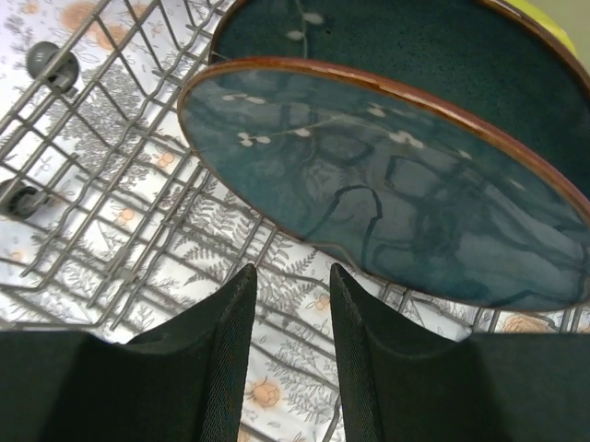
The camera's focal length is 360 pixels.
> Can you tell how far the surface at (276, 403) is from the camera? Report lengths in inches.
Looks like 10.5in.
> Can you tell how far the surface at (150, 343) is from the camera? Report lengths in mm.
Maybe 71mm.
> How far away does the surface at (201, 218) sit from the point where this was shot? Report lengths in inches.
It's roughly 11.8in from the lens.
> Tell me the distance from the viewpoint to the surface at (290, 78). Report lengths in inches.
Maybe 4.2in.
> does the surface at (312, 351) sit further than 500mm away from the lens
Nope.
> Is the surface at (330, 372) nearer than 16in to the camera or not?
Yep.
